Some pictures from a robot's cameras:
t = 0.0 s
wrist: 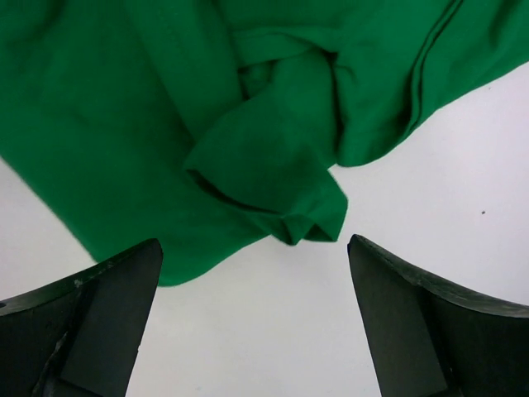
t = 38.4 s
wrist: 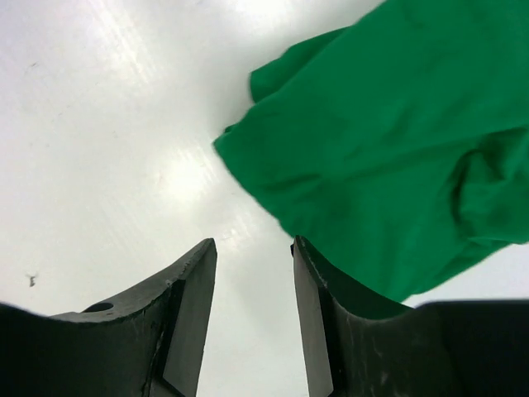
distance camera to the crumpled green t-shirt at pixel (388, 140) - 19.1 cm
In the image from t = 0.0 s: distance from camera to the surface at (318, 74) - 17.7 cm
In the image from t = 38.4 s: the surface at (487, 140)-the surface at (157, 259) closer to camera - the surface at (487, 140)
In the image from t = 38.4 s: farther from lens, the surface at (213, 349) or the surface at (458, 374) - the surface at (213, 349)
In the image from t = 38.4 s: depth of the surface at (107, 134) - 23.4 cm
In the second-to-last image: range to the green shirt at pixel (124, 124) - 15.5 cm
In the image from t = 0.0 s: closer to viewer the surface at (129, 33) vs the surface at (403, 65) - the surface at (129, 33)
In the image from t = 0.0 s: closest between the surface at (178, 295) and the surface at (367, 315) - the surface at (367, 315)
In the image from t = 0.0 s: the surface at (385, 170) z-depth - 24.2 cm
